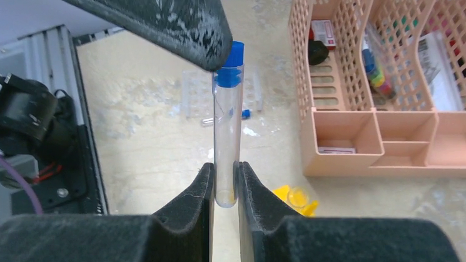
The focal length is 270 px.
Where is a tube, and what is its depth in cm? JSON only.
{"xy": [227, 78], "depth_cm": 10.5}
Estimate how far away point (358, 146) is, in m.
0.405
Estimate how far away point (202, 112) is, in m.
0.474
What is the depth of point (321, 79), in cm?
49.0
